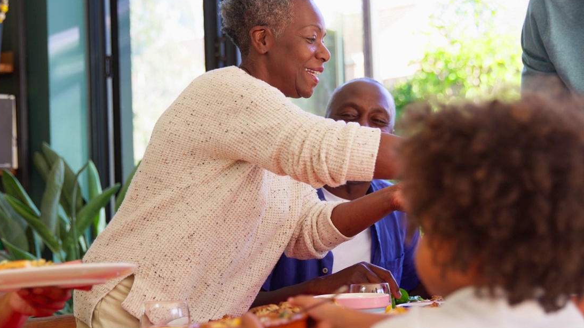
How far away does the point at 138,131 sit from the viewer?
4457 millimetres

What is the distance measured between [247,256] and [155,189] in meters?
0.28

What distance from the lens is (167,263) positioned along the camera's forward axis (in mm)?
1622

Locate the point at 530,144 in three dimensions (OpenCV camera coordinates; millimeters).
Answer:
(225, -19, 702)

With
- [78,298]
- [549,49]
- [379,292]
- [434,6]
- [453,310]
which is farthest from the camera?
[434,6]

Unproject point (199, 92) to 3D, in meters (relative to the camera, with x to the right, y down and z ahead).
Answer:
(-0.21, -0.16, 1.66)

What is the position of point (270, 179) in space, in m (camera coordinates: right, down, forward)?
(-0.05, 0.04, 1.83)

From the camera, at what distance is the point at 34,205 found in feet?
13.9

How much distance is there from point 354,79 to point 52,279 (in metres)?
1.75

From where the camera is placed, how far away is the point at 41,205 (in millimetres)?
3764

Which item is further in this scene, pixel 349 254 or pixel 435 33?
pixel 435 33

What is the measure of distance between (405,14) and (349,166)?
230 centimetres

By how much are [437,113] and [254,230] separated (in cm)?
104

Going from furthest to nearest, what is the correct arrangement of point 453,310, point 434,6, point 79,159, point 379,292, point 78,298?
point 79,159 → point 434,6 → point 78,298 → point 379,292 → point 453,310

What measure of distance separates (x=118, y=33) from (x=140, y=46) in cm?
15

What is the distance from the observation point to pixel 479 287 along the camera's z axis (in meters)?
0.71

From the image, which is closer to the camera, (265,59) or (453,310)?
(453,310)

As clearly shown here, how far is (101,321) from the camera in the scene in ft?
5.34

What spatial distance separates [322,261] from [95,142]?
8.58ft

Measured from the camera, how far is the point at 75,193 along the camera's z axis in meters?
3.92

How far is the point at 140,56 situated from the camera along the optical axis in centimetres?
445

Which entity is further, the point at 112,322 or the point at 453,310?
the point at 112,322

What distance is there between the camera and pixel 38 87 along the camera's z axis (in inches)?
169
